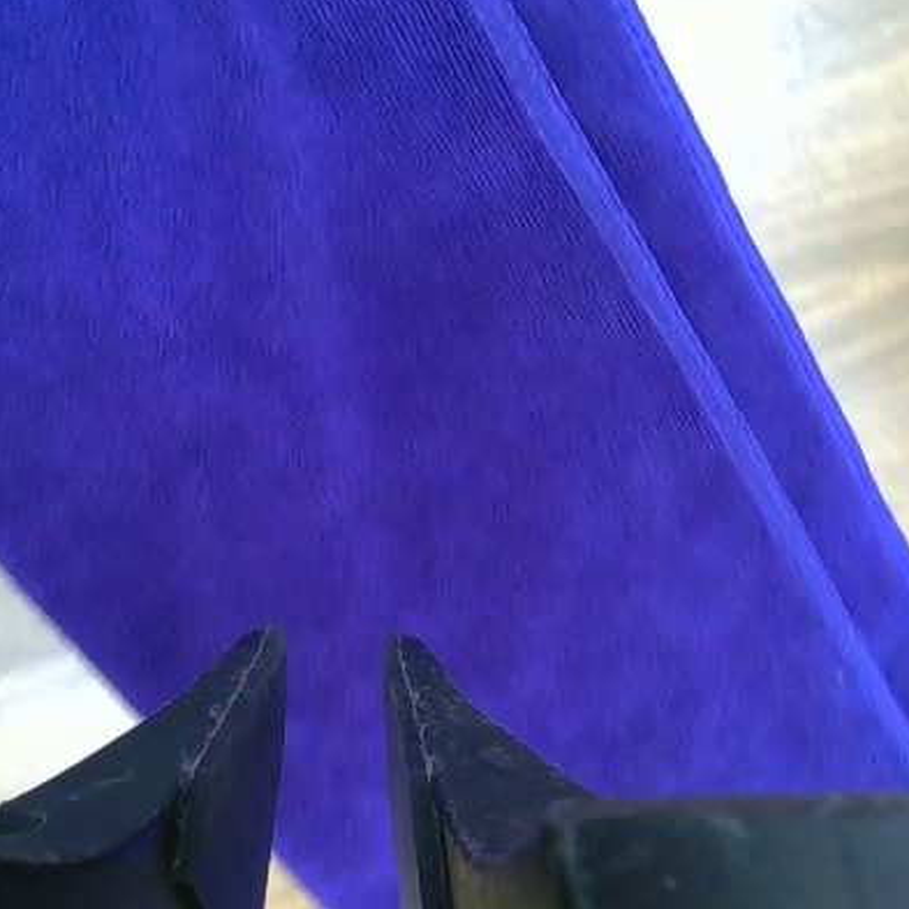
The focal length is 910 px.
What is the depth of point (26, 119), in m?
0.152
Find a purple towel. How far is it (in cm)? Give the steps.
Location: (348, 315)
Endpoints: (68, 632), (664, 74)
Size in the image = sqrt((664 - 68)^2 + (632 - 74)^2) = 816 px
True size: about 15.7 cm
Distance = focal length * true size / size in the image = 910 * 15.7 / 816 = 17.5 cm
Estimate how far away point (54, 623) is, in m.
0.185
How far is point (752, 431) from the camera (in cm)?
19.0
